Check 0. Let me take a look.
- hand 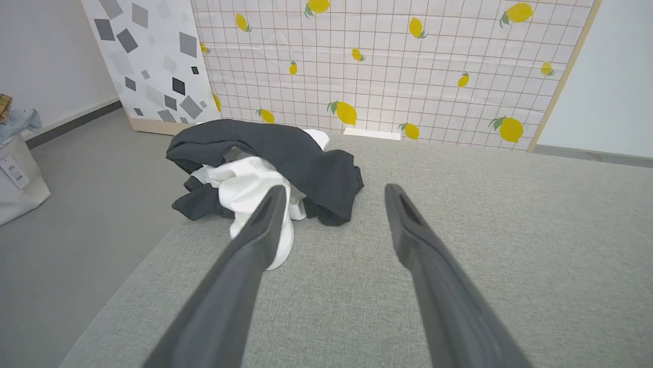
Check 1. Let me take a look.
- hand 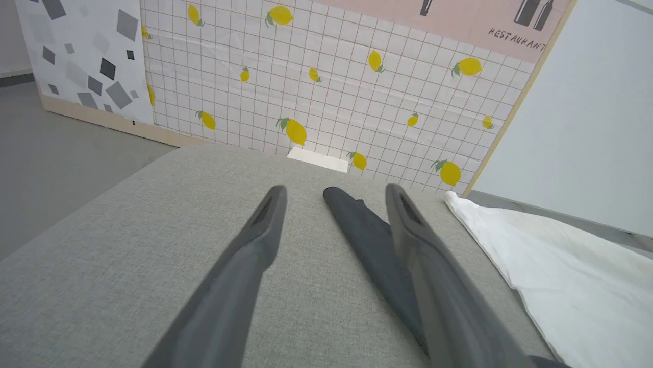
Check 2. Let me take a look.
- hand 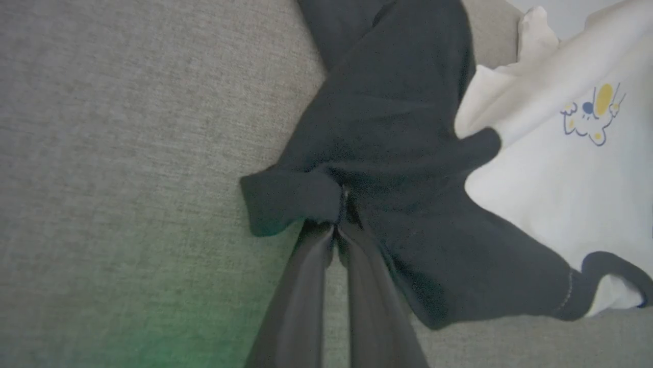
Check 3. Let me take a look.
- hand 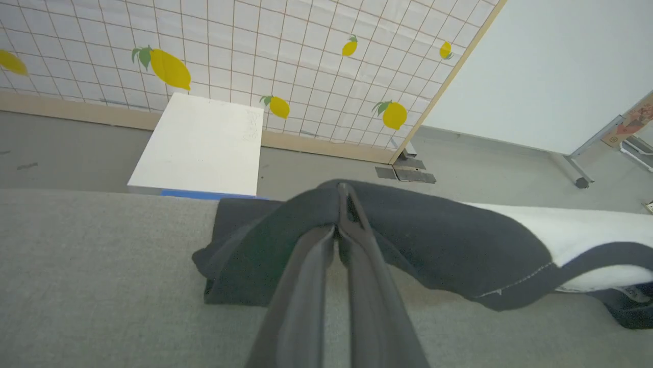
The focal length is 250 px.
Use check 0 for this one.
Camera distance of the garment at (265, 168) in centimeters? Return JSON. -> {"estimate_cm": 26.2}
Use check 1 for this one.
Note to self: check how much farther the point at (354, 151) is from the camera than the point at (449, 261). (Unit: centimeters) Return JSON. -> {"estimate_cm": 87.6}
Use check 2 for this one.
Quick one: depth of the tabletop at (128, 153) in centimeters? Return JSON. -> {"estimate_cm": 9.4}
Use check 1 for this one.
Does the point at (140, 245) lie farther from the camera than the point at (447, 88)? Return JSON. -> {"estimate": false}
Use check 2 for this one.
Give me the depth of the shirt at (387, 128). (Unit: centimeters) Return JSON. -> {"estimate_cm": 14.2}
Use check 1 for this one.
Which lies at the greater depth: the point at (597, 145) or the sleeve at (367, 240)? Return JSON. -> {"estimate": "point at (597, 145)"}
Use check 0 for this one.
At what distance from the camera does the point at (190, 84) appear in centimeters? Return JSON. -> {"estimate_cm": 108.0}
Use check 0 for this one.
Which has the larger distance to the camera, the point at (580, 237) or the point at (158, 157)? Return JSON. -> {"estimate": "point at (158, 157)"}
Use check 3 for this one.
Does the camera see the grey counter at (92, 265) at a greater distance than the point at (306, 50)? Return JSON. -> {"estimate": false}
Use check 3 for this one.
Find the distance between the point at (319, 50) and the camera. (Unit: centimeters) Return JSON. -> {"estimate_cm": 58.5}
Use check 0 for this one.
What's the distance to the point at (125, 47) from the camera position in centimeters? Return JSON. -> {"estimate_cm": 104.2}
